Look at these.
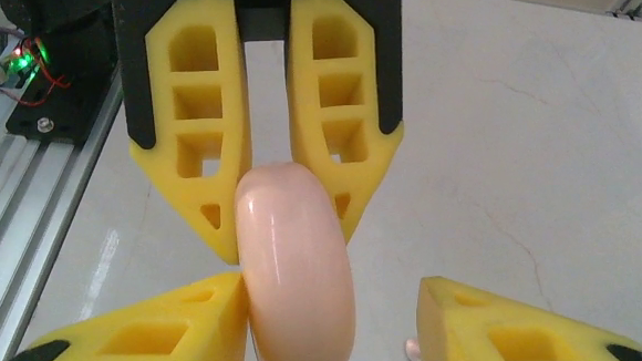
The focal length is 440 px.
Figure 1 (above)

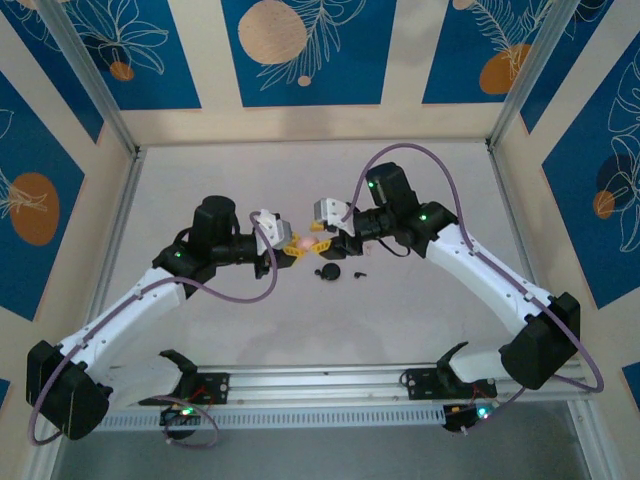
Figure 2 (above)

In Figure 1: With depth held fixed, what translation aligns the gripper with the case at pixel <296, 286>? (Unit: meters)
0.007 m left and 0.013 m up in the tool frame.
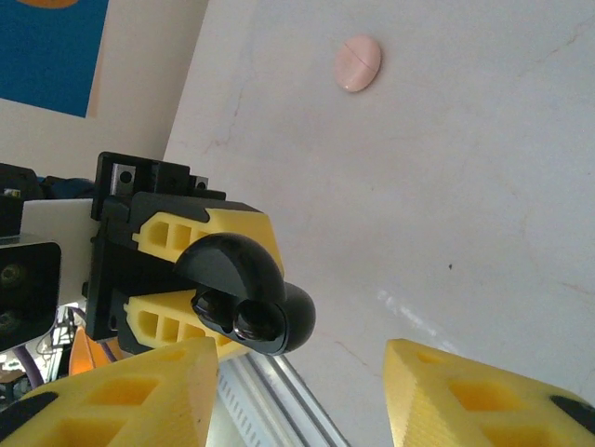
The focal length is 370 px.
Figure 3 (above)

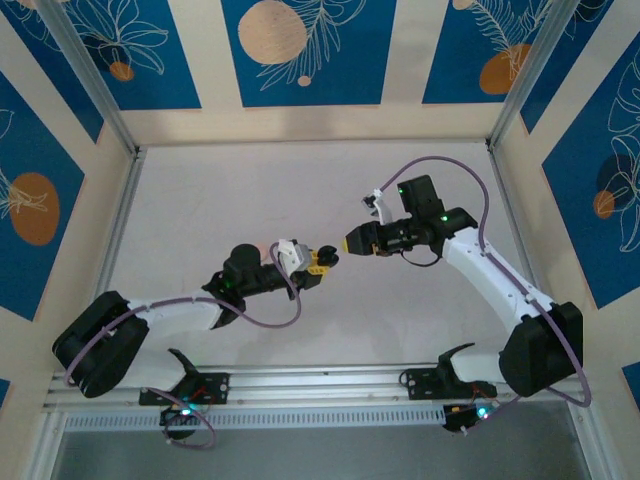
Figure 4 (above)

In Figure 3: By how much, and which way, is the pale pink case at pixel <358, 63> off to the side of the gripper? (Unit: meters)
Probably 0.052 m right.
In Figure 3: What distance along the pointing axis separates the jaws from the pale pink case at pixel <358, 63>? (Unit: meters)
I'd say 0.286 m.
